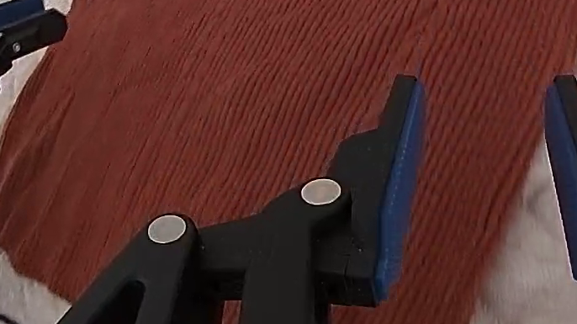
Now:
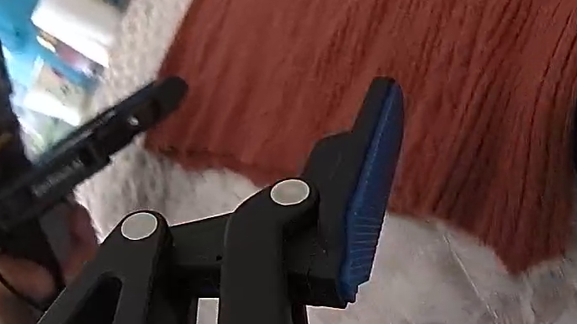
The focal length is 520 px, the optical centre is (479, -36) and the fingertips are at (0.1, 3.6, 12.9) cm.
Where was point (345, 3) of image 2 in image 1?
[188, 201]
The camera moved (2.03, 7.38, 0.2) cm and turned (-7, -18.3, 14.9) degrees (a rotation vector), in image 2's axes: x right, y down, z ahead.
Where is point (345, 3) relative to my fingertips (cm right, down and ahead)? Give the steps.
Match in image 1: (188, 201)
Lens distortion: too large to triangulate
Estimated depth ≈ 19.4 cm
Right of the camera = (x - centre x) * depth / focal length = (345 - 479) * 19.4 / 520 = -5.0 cm
Down from the camera = (y - centre y) * depth / focal length = (3 - (-36)) * 19.4 / 520 = 1.5 cm
From the fingertips = (right, down, depth) - fingertips = (-5.0, 1.5, 19.4) - (0.1, 3.6, 12.9) = (-5.1, -2.1, 6.5) cm
If I closed now, would that point be between the fingertips? no
